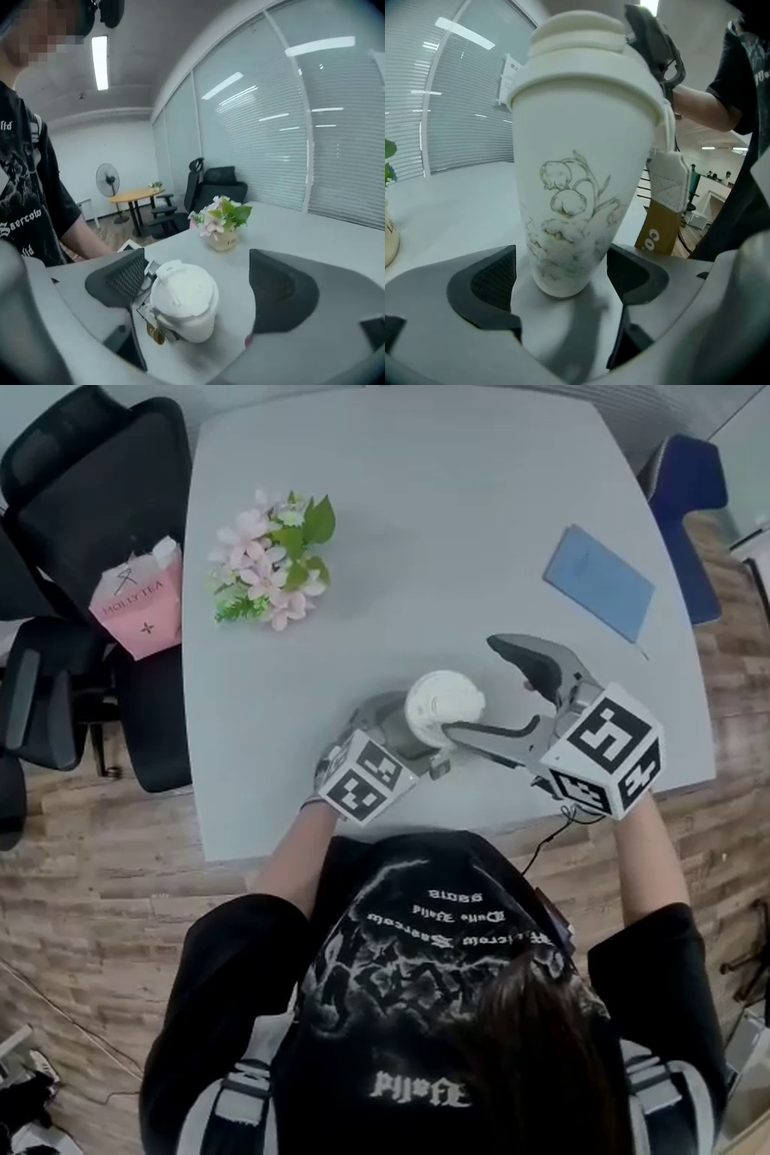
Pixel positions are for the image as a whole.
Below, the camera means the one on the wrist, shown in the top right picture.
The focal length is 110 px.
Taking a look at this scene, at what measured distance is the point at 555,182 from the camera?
4.1cm

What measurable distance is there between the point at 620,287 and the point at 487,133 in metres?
1.070

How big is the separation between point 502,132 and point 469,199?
84.6cm

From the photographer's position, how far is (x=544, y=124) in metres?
0.033

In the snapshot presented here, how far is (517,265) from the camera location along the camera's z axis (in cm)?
12.5

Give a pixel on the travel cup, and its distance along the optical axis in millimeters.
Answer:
[571, 188], 42 millimeters

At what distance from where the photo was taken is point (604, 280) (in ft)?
0.429

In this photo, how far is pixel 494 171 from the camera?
0.550 m

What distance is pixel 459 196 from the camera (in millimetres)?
241

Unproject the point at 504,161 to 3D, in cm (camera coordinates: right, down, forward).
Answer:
(-66.9, -29.2, 89.7)

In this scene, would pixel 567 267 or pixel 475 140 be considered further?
pixel 475 140

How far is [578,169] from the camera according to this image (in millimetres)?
39

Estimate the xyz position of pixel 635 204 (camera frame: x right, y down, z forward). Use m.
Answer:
(0.212, 0.045, 0.396)

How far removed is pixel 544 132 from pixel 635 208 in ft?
1.324

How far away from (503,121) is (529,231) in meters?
1.124

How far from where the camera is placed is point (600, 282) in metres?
0.127

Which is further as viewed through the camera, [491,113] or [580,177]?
[491,113]

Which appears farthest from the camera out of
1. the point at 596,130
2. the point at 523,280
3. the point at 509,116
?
the point at 509,116
